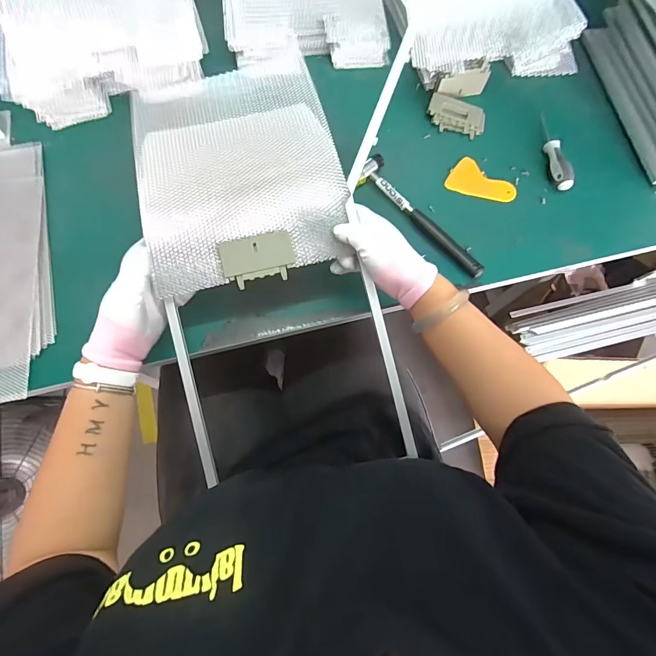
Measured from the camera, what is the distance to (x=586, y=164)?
60.3 centimetres

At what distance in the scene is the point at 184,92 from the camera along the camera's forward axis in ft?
1.960

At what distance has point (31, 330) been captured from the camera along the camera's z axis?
0.475 metres

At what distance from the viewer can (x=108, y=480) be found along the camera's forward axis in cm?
38.6

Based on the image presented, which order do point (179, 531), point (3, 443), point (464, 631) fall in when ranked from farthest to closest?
point (3, 443) → point (179, 531) → point (464, 631)

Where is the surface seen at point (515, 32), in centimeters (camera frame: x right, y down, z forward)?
(29.9, -47.4, 61.5)

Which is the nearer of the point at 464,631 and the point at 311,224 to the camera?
the point at 464,631

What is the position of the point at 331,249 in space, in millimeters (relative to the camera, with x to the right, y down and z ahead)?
(4, -95, 459)

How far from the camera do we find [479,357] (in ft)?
1.418

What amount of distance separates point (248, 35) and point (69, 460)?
0.670m

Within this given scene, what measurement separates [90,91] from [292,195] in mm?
399

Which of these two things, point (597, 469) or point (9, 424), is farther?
point (9, 424)

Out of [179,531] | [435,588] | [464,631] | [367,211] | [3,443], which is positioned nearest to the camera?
[464,631]

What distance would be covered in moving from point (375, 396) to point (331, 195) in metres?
0.291

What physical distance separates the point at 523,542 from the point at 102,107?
0.773 m

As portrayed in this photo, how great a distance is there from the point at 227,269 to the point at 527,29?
2.028 ft

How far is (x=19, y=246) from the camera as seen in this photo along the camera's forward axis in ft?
1.660

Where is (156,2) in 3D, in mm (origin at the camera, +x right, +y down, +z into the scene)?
(-278, -527, 591)

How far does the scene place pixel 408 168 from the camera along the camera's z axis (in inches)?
24.16

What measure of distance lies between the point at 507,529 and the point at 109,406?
14.97 inches

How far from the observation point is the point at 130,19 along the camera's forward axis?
1.891 feet

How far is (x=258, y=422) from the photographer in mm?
600

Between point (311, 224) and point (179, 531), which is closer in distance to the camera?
point (179, 531)
